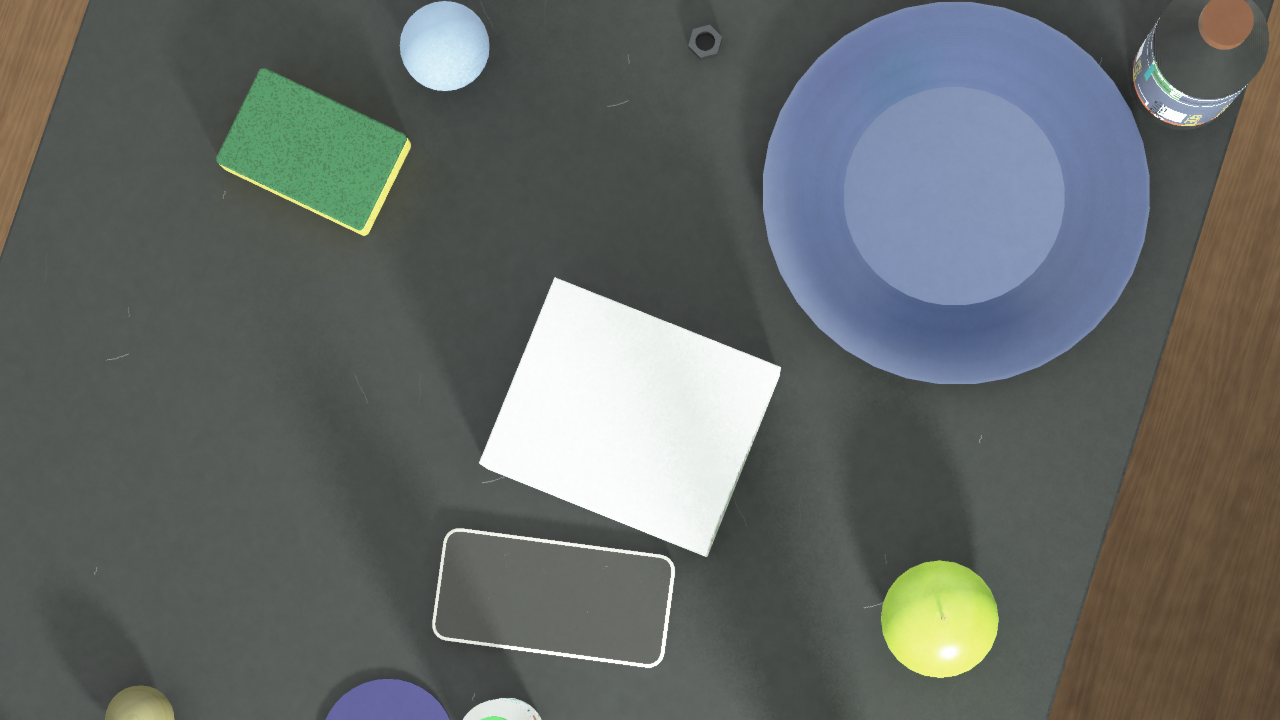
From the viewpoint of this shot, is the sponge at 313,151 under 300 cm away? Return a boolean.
true

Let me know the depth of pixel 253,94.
195 cm

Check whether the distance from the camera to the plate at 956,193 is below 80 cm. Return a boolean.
false

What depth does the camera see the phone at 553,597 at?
194 cm

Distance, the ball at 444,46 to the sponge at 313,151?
11 cm

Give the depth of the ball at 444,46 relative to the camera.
192 cm

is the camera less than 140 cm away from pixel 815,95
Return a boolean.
false

